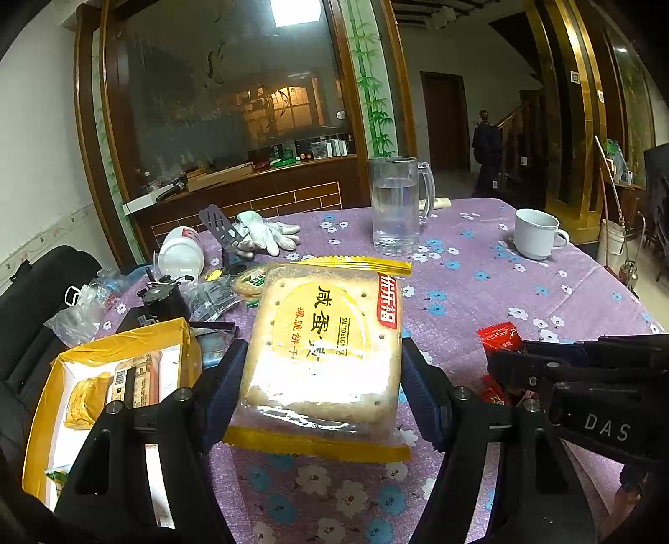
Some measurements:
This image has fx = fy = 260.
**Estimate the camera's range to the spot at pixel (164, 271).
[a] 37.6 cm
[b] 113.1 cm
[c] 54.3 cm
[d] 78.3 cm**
[a]

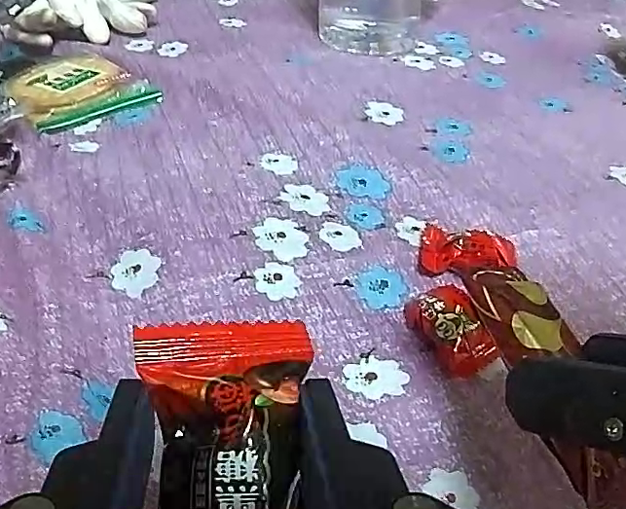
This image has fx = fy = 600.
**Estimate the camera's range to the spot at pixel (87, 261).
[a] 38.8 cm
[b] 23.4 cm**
[b]

